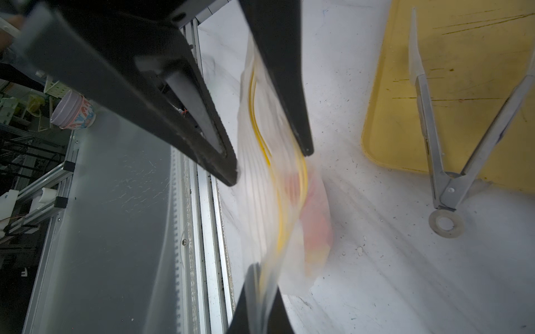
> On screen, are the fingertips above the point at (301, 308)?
yes
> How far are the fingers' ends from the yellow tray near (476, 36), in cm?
37.3 cm
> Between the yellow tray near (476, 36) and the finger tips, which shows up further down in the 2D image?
the finger tips
